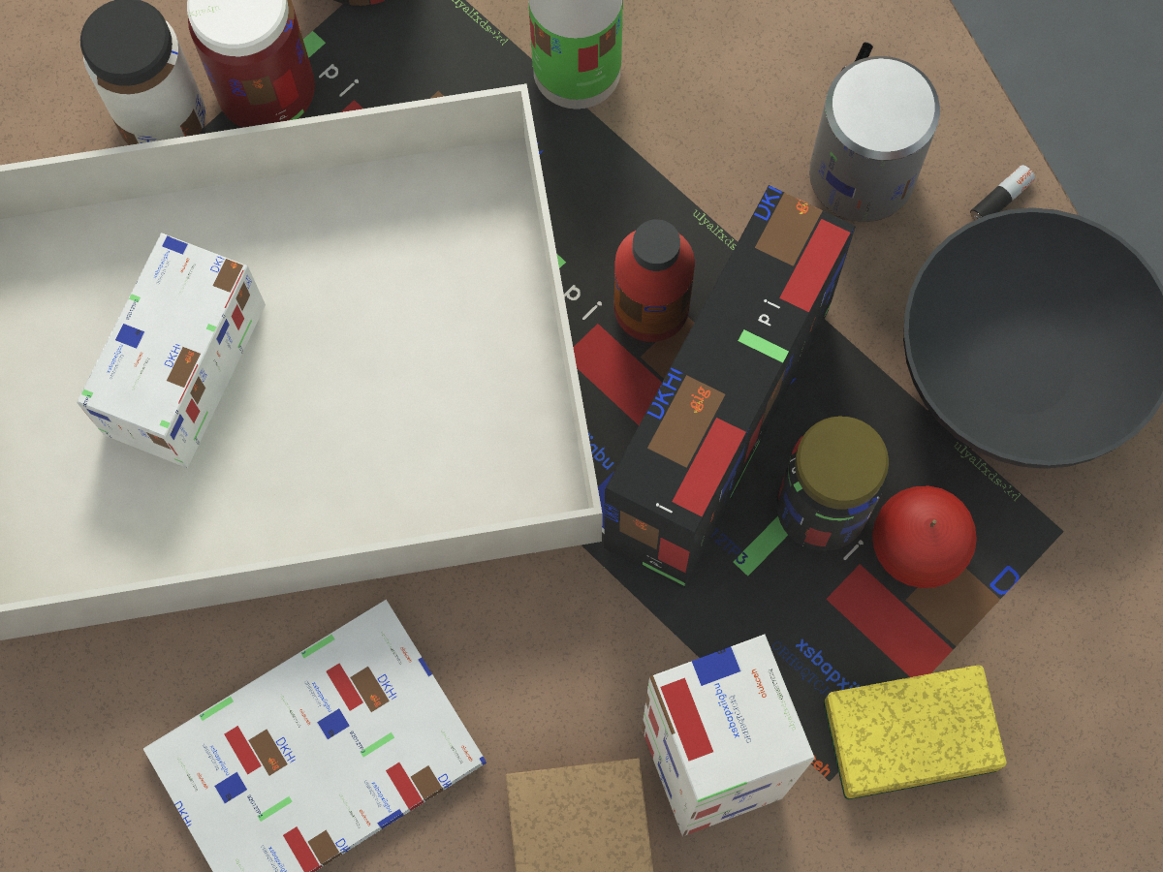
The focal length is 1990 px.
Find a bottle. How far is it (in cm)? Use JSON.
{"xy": [653, 281], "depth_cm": 126.3}
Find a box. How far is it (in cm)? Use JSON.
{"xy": [724, 387], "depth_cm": 118.3}
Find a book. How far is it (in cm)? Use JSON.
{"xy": [316, 752], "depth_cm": 126.0}
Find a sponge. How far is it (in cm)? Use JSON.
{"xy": [914, 731], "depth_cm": 124.6}
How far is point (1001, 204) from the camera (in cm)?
136.6
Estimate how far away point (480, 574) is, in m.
1.306
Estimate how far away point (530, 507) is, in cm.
131.6
